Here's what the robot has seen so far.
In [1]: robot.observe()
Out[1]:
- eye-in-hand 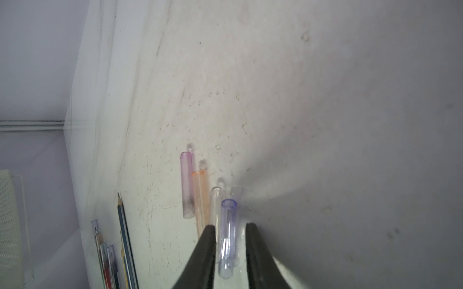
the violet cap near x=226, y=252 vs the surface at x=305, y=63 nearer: The surface at x=305, y=63.
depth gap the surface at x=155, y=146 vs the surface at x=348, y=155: 0.102 meters.
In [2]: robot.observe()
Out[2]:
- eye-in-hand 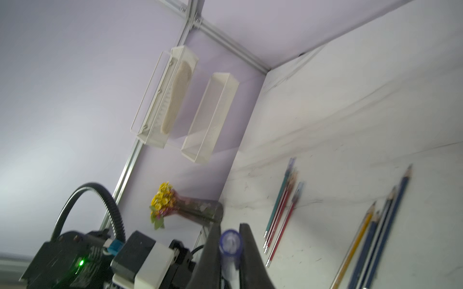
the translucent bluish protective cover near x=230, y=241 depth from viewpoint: 0.075 meters.
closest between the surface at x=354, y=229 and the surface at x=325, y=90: The surface at x=354, y=229.
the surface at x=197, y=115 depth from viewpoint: 0.688 meters.
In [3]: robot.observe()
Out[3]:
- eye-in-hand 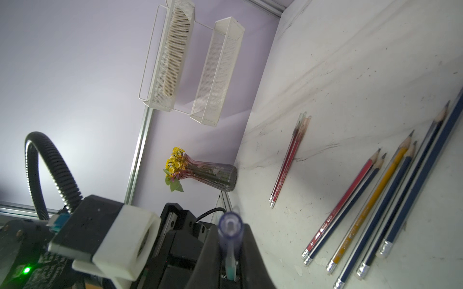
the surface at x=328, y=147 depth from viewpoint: 0.267 meters.
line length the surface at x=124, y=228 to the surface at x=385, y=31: 0.362 meters.
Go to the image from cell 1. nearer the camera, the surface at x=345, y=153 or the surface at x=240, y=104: The surface at x=345, y=153.
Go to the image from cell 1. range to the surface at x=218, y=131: 0.108 meters.
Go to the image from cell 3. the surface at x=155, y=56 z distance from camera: 0.607 meters.
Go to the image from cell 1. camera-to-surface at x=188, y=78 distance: 0.123 meters.
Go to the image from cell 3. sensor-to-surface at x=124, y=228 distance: 0.097 meters.
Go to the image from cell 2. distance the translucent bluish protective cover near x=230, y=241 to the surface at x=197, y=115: 0.643 meters.
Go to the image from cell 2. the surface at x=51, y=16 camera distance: 0.536 meters.
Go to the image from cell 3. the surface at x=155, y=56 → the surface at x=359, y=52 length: 0.618 meters.
